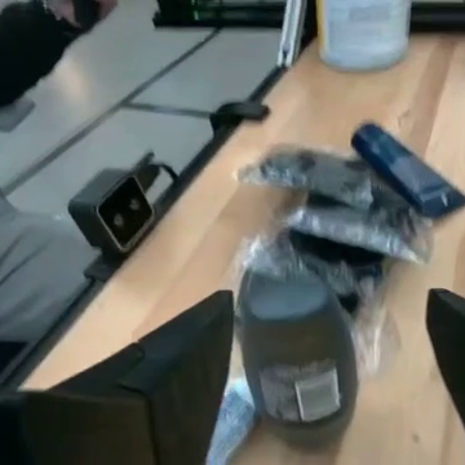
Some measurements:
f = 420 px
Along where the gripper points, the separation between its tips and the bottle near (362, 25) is 40 cm.
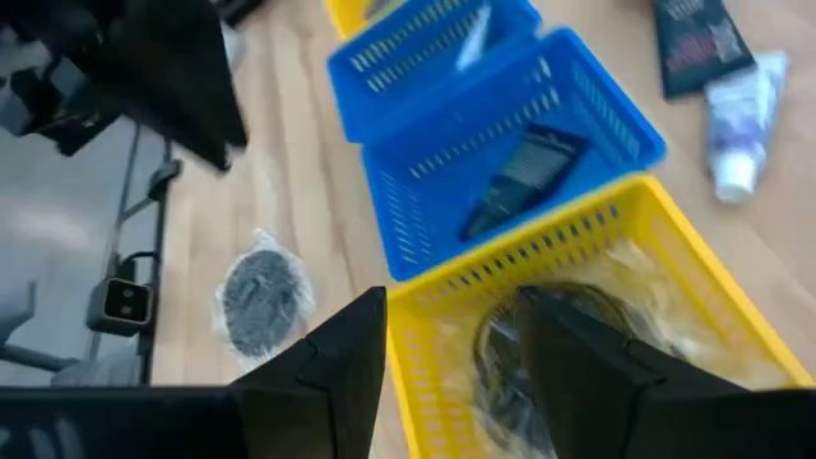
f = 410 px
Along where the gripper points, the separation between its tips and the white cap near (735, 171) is 11 cm.
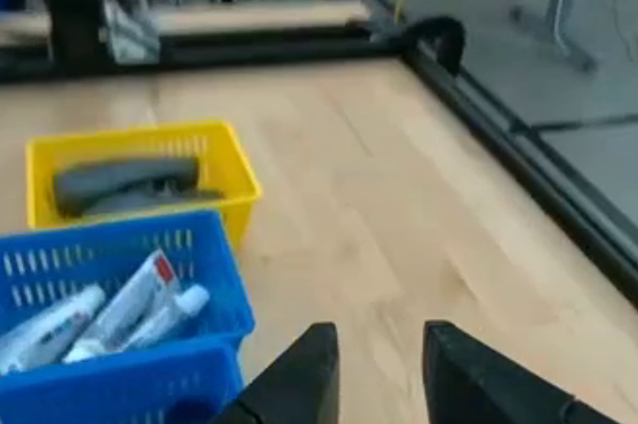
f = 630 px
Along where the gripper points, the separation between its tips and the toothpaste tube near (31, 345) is 21 cm.
